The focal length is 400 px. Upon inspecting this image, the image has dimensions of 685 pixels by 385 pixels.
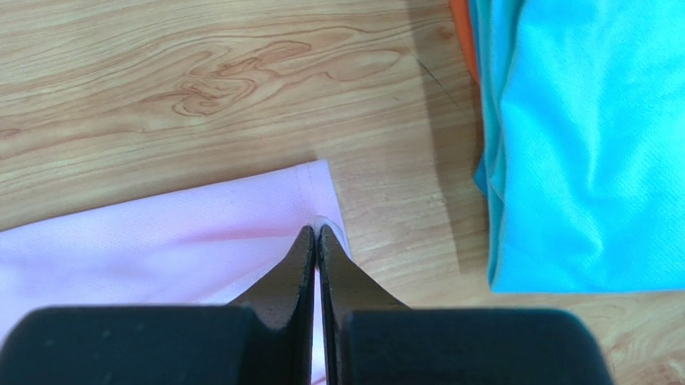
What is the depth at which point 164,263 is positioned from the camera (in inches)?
8.22

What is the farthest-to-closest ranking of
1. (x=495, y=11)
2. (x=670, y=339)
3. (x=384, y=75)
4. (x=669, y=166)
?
(x=670, y=339) → (x=384, y=75) → (x=669, y=166) → (x=495, y=11)

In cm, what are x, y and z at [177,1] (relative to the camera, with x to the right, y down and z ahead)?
(-8.9, -10.3, 21.0)

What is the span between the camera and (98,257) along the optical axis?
203mm

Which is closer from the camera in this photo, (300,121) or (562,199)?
(562,199)

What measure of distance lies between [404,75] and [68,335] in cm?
22.5

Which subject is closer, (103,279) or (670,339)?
(103,279)

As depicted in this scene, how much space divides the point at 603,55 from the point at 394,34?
10.5 centimetres

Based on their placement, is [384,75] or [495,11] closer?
[495,11]

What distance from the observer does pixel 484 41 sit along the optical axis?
0.197 metres

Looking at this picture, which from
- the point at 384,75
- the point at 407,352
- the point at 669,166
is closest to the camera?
the point at 407,352

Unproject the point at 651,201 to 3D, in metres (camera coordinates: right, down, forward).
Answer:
(0.145, 0.004, 0.195)

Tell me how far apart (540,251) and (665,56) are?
98 mm

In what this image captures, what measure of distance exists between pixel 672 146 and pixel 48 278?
0.308m

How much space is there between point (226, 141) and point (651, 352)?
0.299 metres

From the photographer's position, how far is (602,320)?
26.3 centimetres

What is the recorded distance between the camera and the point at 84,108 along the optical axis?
0.204m

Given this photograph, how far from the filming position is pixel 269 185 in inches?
8.59

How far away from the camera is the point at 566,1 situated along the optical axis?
15.8 centimetres

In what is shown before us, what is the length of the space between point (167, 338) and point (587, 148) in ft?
0.657

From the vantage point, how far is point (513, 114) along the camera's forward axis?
179 millimetres

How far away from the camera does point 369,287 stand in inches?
3.59

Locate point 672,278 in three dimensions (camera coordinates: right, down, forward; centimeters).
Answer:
(16.2, 4.2, 20.6)
